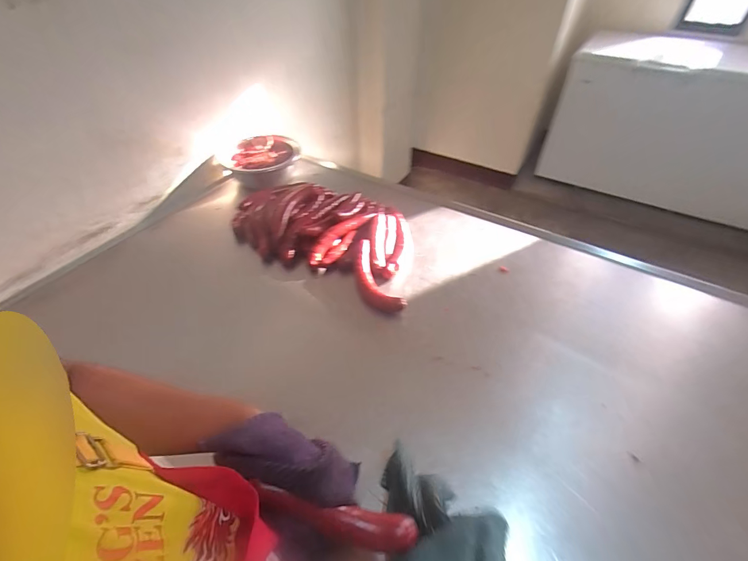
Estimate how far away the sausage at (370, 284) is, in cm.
97.9
